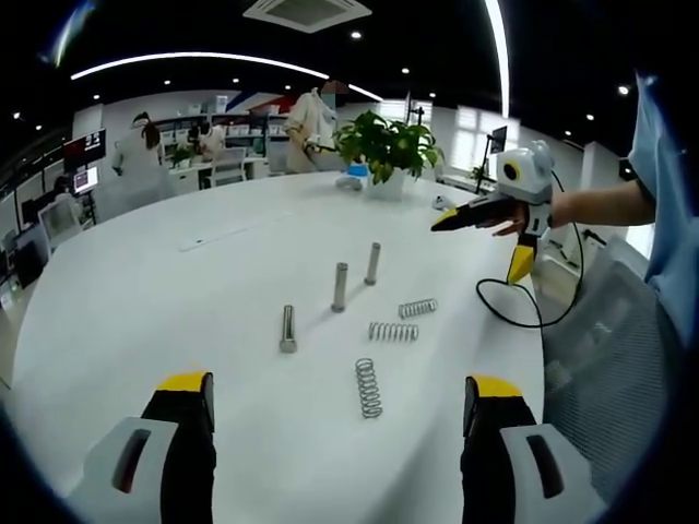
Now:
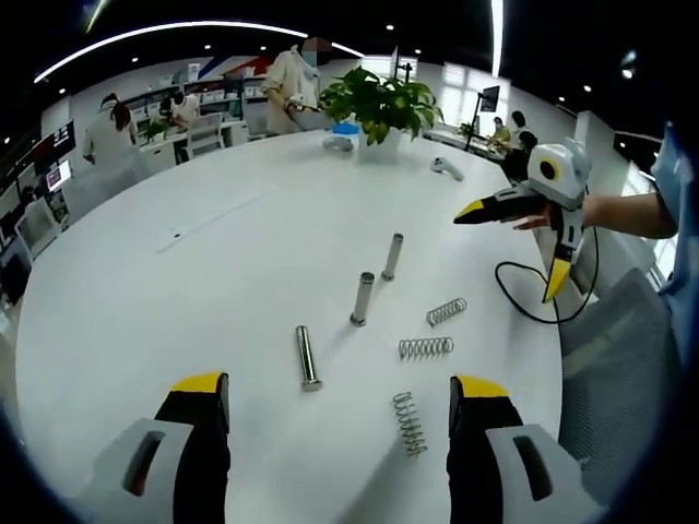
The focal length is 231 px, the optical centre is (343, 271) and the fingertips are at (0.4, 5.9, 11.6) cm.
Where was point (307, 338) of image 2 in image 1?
[291, 314]
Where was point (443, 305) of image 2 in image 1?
[416, 302]
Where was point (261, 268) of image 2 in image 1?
[265, 268]
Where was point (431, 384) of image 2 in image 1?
[395, 361]
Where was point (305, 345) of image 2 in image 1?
[289, 318]
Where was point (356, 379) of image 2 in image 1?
[328, 348]
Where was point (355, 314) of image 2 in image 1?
[335, 303]
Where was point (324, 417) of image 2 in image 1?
[297, 374]
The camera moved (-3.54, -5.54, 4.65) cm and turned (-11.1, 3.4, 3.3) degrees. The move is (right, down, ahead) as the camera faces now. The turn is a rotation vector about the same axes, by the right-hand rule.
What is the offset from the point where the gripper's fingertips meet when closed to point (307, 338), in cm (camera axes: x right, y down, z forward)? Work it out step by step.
In image 1: (291, 314)
Lens distortion: small
Corrected for the turn = (291, 314) rotated by (11.1, -3.4, -3.3) degrees = (279, 272)
Parallax in y = 272 - 338 = -66 px
Pixels from centre = 272 - 271 = 1 px
Depth = (focal length * move down - pixels from centre * move ahead) / parallax = (231 * (-5.54) - 1 * 4.65) / (-66) = (-1279.74 - 4.65) / (-66) = -1284.39 / (-66) = 19.5 cm
Right of the camera: about -3.1 cm
Down from the camera: about 5.8 cm
From the fingertips = (right, down, depth) - fingertips = (-3.1, 5.8, 19.5) - (0.4, 5.9, 11.6) = (-3.5, -0.1, 7.9) cm
Is that point where the fingertips would close? no
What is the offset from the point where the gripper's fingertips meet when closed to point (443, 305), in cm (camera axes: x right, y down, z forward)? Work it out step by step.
In image 1: (416, 302)
Lens distortion: small
Corrected for the turn = (416, 302) rotated by (11.1, -3.4, -3.3) degrees = (401, 253)
Parallax in y = 253 - 305 = -52 px
Pixels from centre = 253 - 271 = -18 px
Depth = (focal length * move down - pixels from centre * move ahead) / parallax = (231 * (-5.54) - (-18) * 4.65) / (-52) = (-1279.74 - (-83.7)) / (-52) = -1196.04 / (-52) = 23.0 cm
Right of the camera: about 10.9 cm
Down from the camera: about 3.7 cm
From the fingertips = (right, down, depth) - fingertips = (10.9, 3.7, 23.0) - (0.4, 5.9, 11.6) = (10.5, -2.2, 11.4) cm
Is that point where the fingertips would close? no
